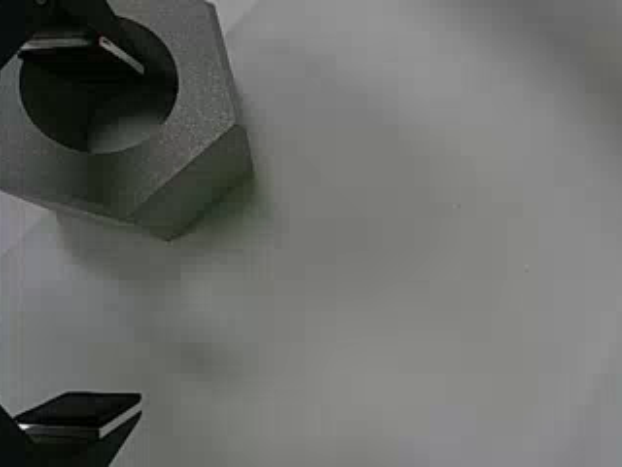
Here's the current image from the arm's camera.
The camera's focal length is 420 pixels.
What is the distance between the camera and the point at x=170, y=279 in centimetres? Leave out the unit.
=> 20
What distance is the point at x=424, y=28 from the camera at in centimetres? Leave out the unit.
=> 23
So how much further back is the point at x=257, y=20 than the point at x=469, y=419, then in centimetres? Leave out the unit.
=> 3
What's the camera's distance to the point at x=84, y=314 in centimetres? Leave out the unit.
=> 20
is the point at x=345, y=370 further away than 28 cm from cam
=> No.
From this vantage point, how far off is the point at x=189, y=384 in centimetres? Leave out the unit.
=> 19
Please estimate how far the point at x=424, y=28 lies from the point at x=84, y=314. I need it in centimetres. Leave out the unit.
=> 23
